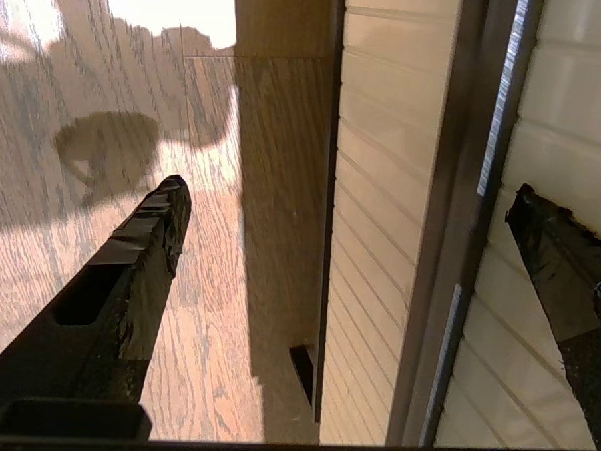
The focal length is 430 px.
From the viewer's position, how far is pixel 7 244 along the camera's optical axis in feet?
1.209

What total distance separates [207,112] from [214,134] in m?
0.019

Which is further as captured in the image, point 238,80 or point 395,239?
point 238,80

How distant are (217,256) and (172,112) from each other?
14.7 centimetres

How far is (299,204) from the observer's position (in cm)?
43.3

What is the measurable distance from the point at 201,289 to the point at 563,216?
1.249ft

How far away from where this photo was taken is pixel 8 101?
0.322 meters

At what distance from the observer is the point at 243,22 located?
341 millimetres

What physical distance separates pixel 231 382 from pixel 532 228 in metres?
0.467

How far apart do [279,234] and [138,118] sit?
0.566 feet

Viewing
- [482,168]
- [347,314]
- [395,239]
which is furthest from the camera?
[347,314]

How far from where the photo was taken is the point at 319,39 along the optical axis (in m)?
0.363

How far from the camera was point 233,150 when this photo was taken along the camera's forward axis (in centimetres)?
38.7

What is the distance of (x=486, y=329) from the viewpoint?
0.505 ft

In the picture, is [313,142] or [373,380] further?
[313,142]

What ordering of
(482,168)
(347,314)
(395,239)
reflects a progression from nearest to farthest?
(482,168)
(395,239)
(347,314)

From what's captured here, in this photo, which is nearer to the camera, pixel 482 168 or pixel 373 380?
pixel 482 168

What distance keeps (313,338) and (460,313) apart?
0.378 meters

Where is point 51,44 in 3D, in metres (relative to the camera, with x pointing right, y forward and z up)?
(-0.180, 0.314, 0.131)

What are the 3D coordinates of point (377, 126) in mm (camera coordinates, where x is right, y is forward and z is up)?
(40, 223, 52)

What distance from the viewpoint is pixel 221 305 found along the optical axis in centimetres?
46.3

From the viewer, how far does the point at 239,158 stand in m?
0.392

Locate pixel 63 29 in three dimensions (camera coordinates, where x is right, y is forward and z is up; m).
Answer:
(-0.170, 0.311, 0.141)
